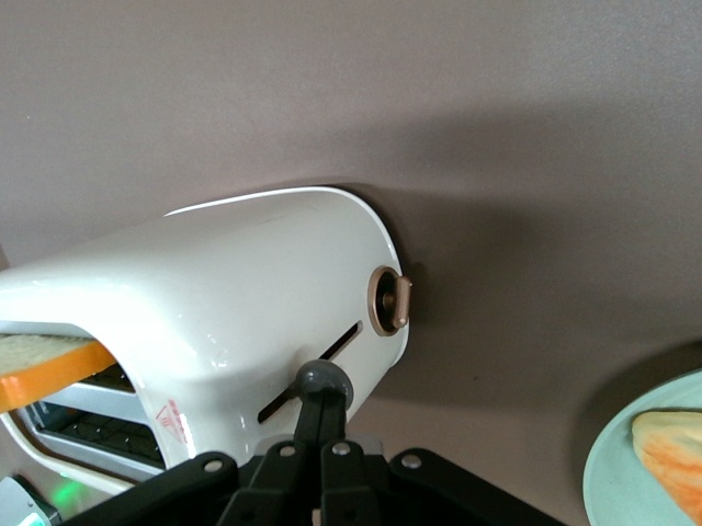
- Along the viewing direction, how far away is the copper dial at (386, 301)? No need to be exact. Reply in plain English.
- From the viewpoint of this photo, the copper dial at (386, 301) is 24 centimetres away.
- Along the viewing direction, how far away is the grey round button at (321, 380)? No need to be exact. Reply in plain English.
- From the viewpoint of this photo, the grey round button at (321, 380) is 16 centimetres away.
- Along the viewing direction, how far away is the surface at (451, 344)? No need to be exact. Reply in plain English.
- From the viewpoint of this photo, the surface at (451, 344) is 29 centimetres away.
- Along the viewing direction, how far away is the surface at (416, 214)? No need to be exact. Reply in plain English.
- From the viewpoint of this photo, the surface at (416, 214) is 27 centimetres away.
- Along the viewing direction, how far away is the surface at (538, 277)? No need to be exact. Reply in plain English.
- From the viewpoint of this photo, the surface at (538, 277) is 24 centimetres away.
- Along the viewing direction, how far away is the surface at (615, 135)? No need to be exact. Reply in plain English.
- From the viewpoint of this photo, the surface at (615, 135) is 20 centimetres away.
